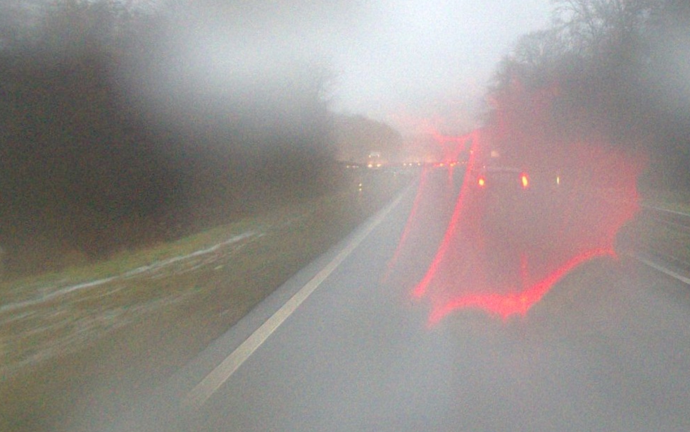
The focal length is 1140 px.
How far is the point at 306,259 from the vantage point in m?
18.6

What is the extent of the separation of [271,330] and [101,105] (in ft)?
55.1

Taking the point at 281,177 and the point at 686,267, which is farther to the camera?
the point at 281,177

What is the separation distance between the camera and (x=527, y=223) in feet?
95.0

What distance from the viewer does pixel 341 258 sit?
1846cm

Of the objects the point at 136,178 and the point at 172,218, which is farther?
the point at 172,218

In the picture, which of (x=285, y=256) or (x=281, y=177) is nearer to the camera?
(x=285, y=256)

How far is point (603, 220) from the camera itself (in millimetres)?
28655

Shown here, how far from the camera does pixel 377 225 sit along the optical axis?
28.5m

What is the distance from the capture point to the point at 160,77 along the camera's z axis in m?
31.7

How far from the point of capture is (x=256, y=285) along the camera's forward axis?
14514mm

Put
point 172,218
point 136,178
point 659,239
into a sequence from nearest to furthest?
point 659,239 → point 136,178 → point 172,218

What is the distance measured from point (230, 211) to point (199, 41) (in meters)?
6.34

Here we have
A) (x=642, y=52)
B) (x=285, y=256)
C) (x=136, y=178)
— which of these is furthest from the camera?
(x=642, y=52)

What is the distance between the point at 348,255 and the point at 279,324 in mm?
8167

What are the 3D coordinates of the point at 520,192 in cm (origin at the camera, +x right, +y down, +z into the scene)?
(451, -55, 2906)

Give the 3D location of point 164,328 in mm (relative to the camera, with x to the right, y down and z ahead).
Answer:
(-1630, 970, 10653)

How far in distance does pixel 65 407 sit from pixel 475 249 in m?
22.4

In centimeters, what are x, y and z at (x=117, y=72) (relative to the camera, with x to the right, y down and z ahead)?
(-514, -311, 2650)

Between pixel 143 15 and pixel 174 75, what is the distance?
7333 mm

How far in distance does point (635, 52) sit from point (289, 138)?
2325 centimetres

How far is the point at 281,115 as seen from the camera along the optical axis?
5383cm

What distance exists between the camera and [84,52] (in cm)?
2628
